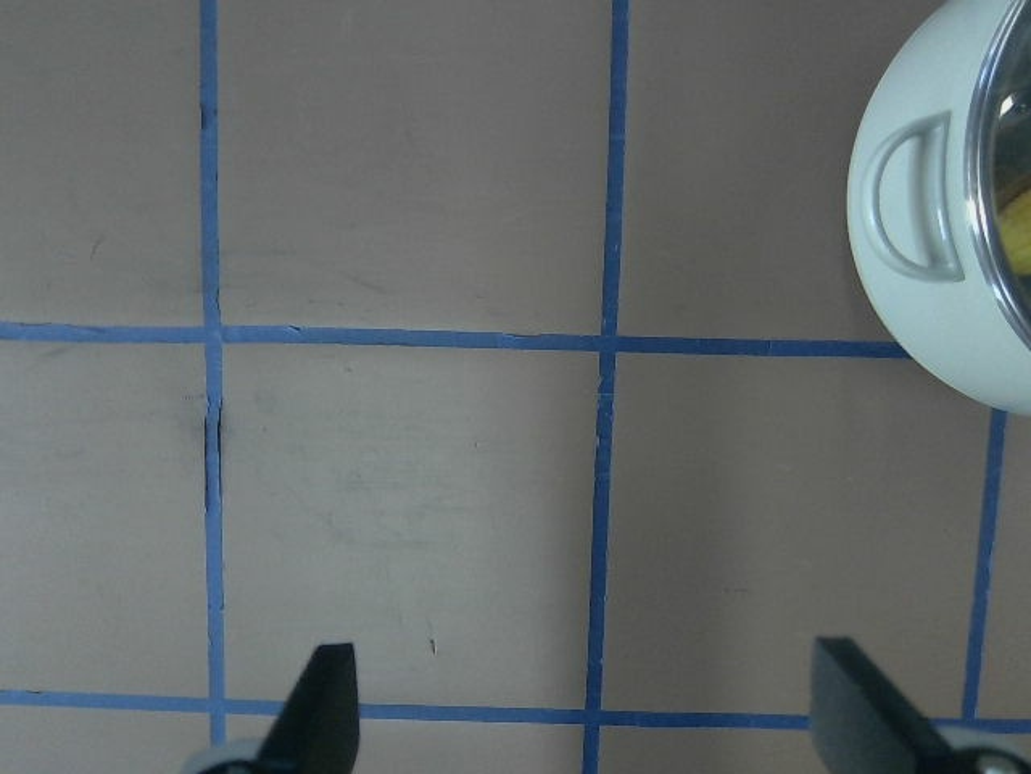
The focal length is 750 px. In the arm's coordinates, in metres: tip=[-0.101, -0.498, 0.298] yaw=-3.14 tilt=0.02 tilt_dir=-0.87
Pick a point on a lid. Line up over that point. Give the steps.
Lid: at (1001, 245)
Where the gripper would land: (547, 441)
Gap right in the image: about 0.188 m
Gap up in the image: about 0.103 m
Image right, in the arm's axes = (cos(yaw), sin(yaw)) = (cos(-3.14), sin(-3.14)) = (-1.000, -0.002)
Image up, in the arm's axes = (-sin(yaw), cos(yaw)) = (0.002, -1.000)
Move = gap right * image right + gap up * image up = 0.188 * (-1.000, -0.002) + 0.103 * (0.002, -1.000) = (-0.188, -0.103) m
Goal = tip + move = (-0.101, -0.498) + (-0.188, -0.103) = (-0.289, -0.601) m
Length of the move = sqrt((-0.188)^2 + (-0.103)^2) = 0.214 m
Lined up already (within 0.02 m)? 0.214 >= 0.02, so no
